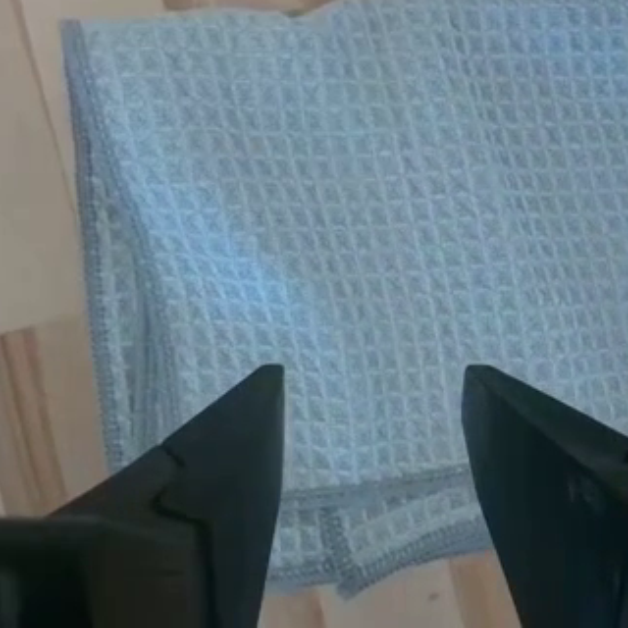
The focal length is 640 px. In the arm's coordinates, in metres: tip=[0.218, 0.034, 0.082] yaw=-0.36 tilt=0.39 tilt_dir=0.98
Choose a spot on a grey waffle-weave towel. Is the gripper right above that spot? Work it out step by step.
Grey waffle-weave towel: pixel (415, 177)
Spot straight below the gripper: (322, 342)
Error right in the picture ≈ 0.029 m
Error up in the picture ≈ 0.053 m
Picture right, in the arm's axes = (cos(yaw), sin(yaw)) = (cos(-0.36), sin(-0.36)) = (0.936, -0.352)
Picture up, in the arm's axes = (-sin(yaw), cos(yaw)) = (0.352, 0.936)
Move = error right × picture right + error up × picture up = 0.029 × (0.936, -0.352) + 0.053 × (0.352, 0.936) = (0.046, 0.039) m
New position = tip + move = (0.218, 0.034) + (0.046, 0.039) = (0.264, 0.073) m
Distance to move = √(0.046² + 0.039²) = 0.060 m
Lined up (within 0.02 m)? 0.060 ≥ 0.02, so no
